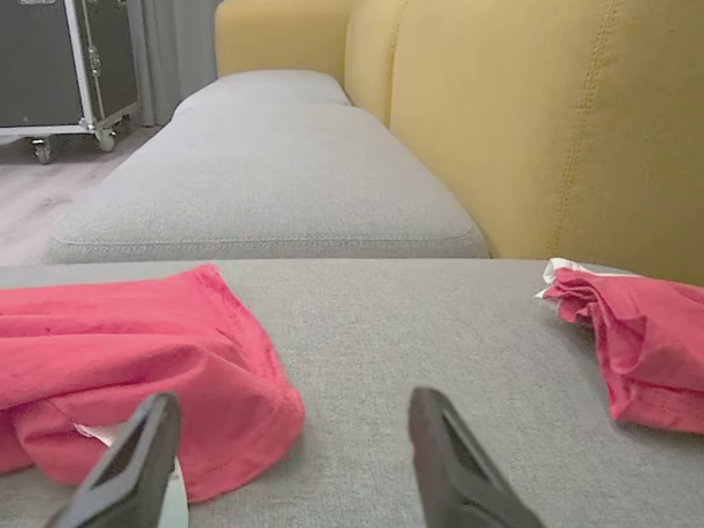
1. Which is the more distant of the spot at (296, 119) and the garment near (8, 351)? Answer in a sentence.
Of the spot at (296, 119) and the garment near (8, 351), the more remote from the camera is the spot at (296, 119).
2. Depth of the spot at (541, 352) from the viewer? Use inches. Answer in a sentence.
The camera is separated from the spot at (541, 352) by 13.7 inches.
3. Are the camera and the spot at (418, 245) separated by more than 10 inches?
Yes
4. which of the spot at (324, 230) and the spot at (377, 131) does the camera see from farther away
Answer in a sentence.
Of the spot at (324, 230) and the spot at (377, 131), the one sitting further away is the spot at (377, 131).
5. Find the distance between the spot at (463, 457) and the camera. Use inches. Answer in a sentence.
The camera sees the spot at (463, 457) at a depth of 3.5 inches.
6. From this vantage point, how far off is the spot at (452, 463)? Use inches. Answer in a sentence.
Along the camera's viewing axis, the spot at (452, 463) is 3.3 inches out.
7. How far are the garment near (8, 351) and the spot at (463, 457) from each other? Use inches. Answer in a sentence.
In the real scene, the garment near (8, 351) and the spot at (463, 457) are separated by 8.2 inches, point to point.
